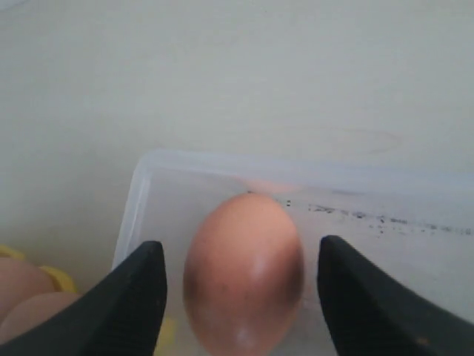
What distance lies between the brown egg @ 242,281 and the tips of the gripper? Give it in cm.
0.5 centimeters
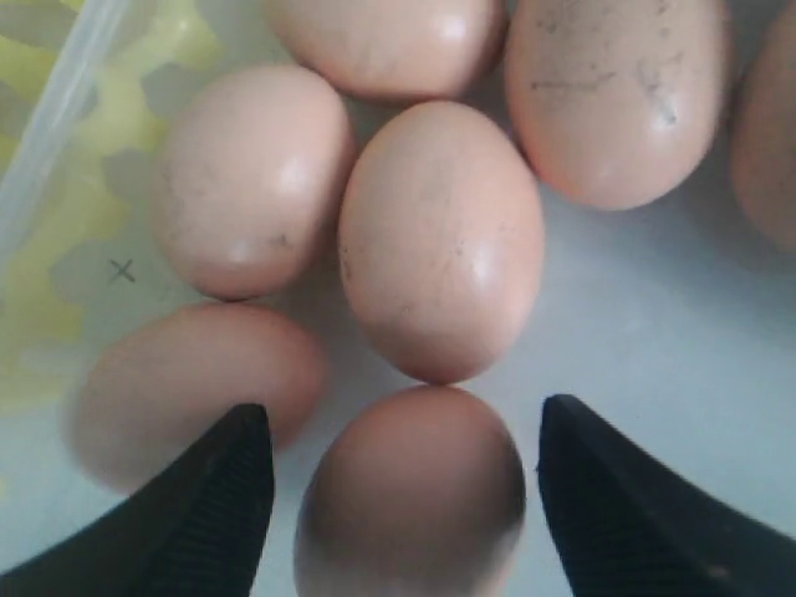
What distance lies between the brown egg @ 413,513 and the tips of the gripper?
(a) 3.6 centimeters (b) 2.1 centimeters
b
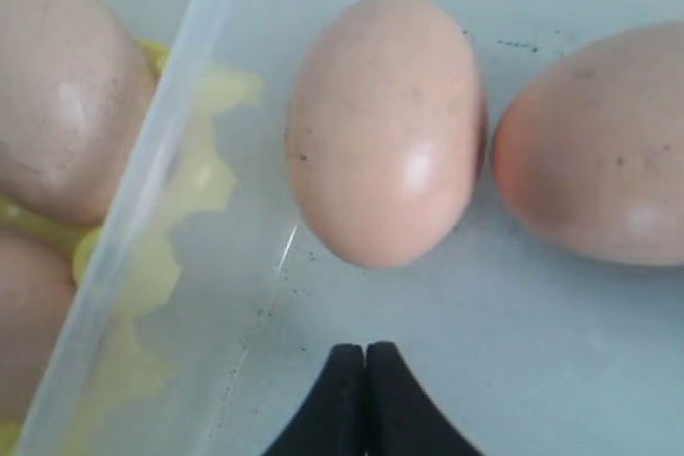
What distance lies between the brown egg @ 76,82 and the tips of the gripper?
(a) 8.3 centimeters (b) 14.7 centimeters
a
